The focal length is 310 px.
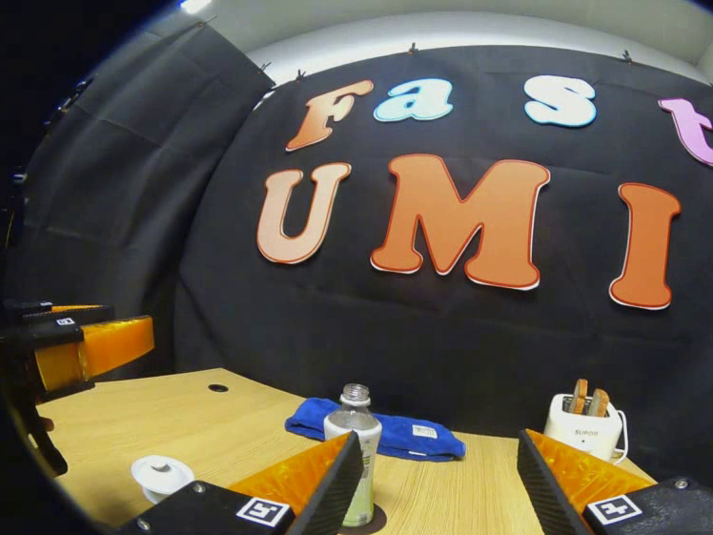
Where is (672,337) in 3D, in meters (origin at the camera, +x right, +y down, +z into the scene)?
(0.601, 0.135, 0.343)

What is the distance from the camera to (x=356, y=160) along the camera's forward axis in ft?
2.734

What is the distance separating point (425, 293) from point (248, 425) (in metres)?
0.492

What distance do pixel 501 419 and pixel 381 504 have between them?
0.349 meters

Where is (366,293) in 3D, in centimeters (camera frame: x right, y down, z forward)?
(2.2, 6.6, 69.7)

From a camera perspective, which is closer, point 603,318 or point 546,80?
point 603,318

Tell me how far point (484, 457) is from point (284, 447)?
1.264 ft

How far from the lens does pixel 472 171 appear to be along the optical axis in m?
0.645

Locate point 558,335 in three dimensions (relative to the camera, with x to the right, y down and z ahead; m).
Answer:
(0.380, 0.142, 0.481)

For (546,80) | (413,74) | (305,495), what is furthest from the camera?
(413,74)

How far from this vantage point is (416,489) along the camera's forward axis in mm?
348

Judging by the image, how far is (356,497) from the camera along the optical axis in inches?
9.82

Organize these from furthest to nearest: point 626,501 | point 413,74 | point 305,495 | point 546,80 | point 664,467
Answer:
point 413,74 → point 546,80 → point 664,467 → point 305,495 → point 626,501

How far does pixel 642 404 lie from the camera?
13.71 inches

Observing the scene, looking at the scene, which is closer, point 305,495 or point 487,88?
point 305,495

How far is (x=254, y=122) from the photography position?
1.263 meters

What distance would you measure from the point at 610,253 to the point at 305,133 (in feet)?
3.367

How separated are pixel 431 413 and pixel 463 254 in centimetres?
40.1

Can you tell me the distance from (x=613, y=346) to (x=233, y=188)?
1.316 meters

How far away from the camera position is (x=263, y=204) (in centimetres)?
97.9

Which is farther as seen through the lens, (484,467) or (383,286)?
(383,286)

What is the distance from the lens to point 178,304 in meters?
1.080

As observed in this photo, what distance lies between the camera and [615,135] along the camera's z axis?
1.612 ft
